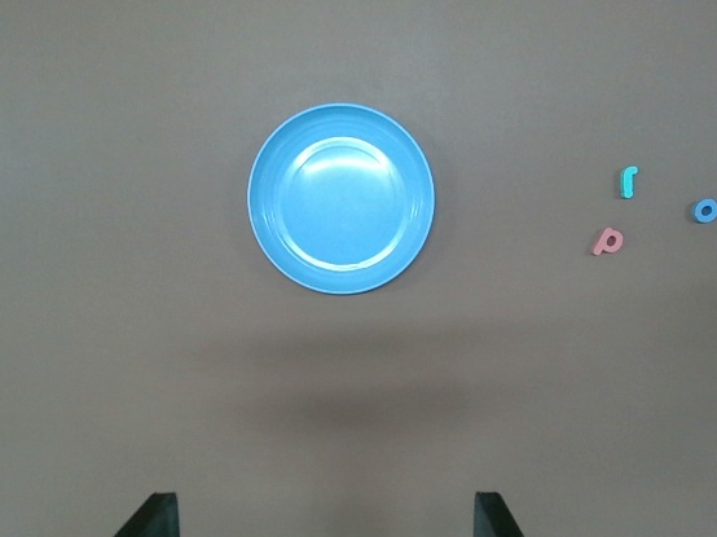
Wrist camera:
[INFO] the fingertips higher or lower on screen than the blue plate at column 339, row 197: Lower.
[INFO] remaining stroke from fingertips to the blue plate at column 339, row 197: 39.9 centimeters.
